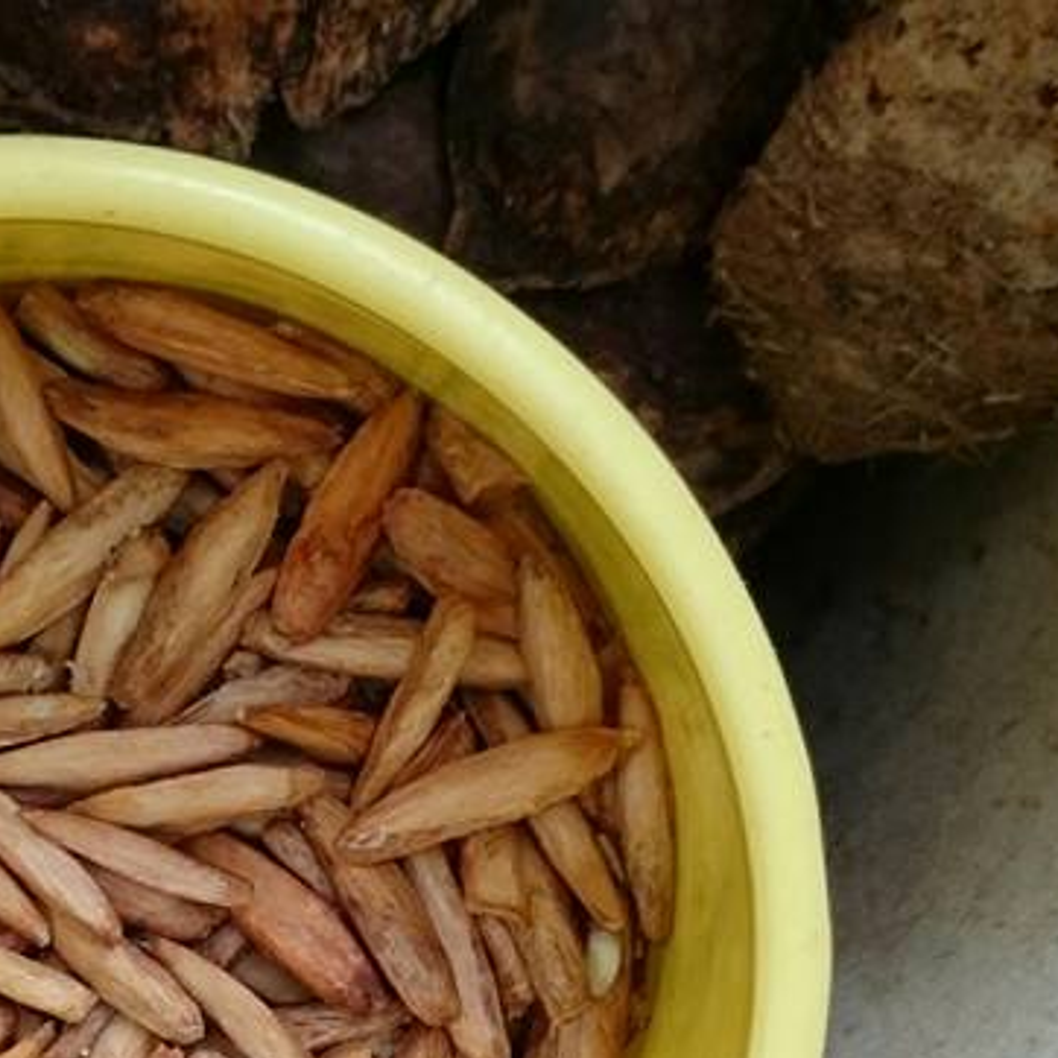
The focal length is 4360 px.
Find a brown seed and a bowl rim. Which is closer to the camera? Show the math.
Brown seed: at (188, 428), depth ≈ 36.1 cm
Bowl rim: at (463, 346), depth ≈ 32.6 cm
Compare the depths: 32.6 < 36.1
Closer to the camera: bowl rim
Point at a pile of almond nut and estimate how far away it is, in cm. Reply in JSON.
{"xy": [83, 866], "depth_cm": 36.8}
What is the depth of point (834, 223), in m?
0.360
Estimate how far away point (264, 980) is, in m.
0.373
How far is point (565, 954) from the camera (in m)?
0.361
